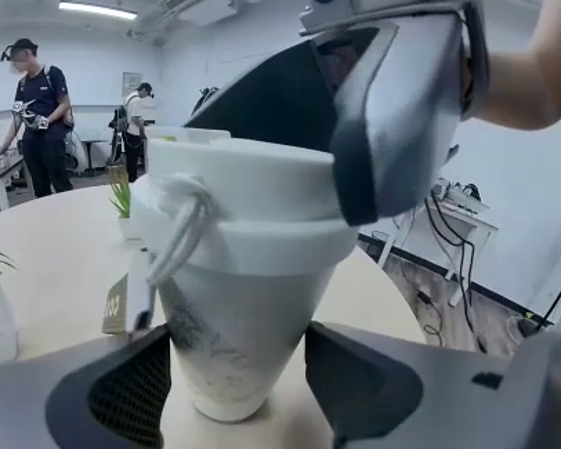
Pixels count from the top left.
[request] Distance from camera to the spot at pixel (98, 145) minus distance to the spot at pixel (355, 355): what is it, in centimeters? A rough figure will do.
[reply] Approximately 290 cm
[request] Pick the farther one: the spot at pixel (191, 304) or the spot at pixel (187, 113).
[reply] The spot at pixel (187, 113)
[request] What's the distance from my viewpoint to the spot at pixel (185, 411), in centimeters? A rough figure will do.
[reply] Approximately 12 cm
[request] What's the camera's distance to the spot at pixel (419, 242), in centimeters? A rough figure will do.
[reply] Approximately 201 cm
[request] How far from the camera would you say the spot at pixel (259, 315) is, in centimeters? A rough figure will do.
[reply] Approximately 6 cm
